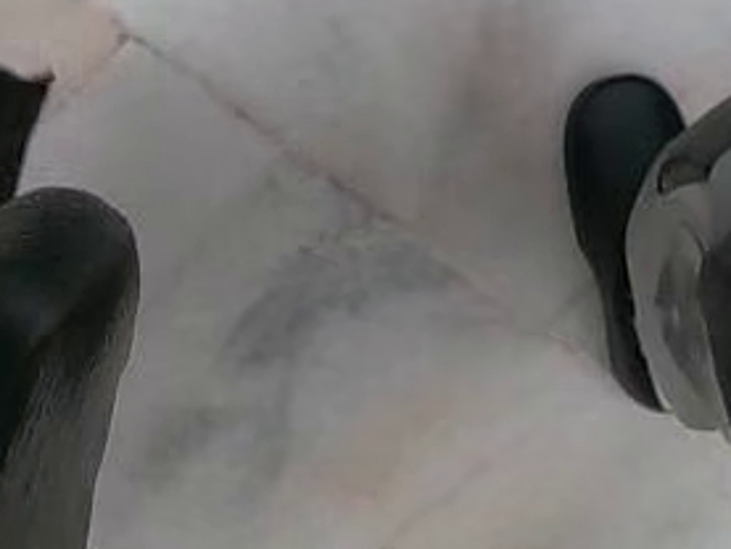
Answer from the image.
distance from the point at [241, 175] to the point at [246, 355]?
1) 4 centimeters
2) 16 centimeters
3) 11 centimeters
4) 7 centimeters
3
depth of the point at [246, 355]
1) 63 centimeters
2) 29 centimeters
1
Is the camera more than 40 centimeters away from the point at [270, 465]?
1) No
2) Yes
2
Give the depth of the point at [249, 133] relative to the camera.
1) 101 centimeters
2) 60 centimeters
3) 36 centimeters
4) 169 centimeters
2
